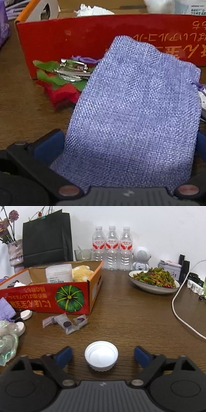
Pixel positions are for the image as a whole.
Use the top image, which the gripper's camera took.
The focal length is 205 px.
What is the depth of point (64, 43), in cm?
19.3
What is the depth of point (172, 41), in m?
0.21
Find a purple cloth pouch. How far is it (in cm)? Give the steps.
Pixel: (138, 113)
Edge pixels: (77, 101), (194, 150)
Span in pixels = √((194 − 77)² + (150 − 101)²) = 127 px
True span ≈ 8.9 cm
Distance from the camera = focal length × true span / span in pixels = 205 × 8.9 / 127 = 14.4 cm
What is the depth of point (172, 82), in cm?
16.5
